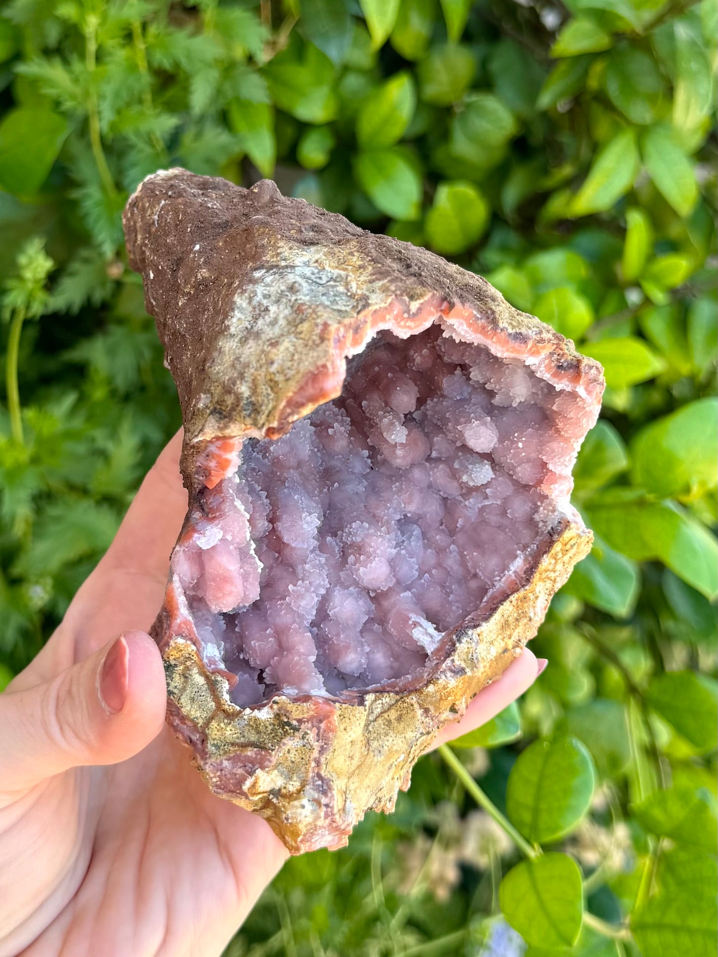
Does the green leaf @ (549, 788) fit in 0.9 cm of space side to side?
(A) No (B) Yes
Answer: A
i need the depth for the green leaf @ (549, 788)
(A) 44 cm (B) 17 cm (C) 28 cm
Answer: C
